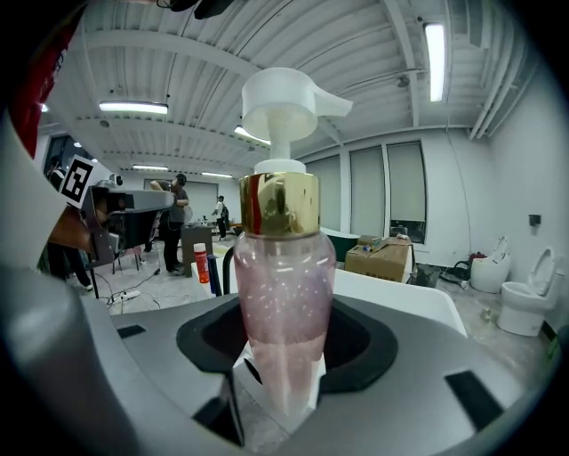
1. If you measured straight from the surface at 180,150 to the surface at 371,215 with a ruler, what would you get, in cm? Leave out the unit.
563.0
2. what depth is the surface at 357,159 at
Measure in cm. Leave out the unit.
289.9
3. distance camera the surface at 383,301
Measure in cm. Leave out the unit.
49.4
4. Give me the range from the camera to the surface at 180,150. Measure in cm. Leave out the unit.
315.0
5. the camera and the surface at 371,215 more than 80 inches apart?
Yep
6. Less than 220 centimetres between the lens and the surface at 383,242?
Yep
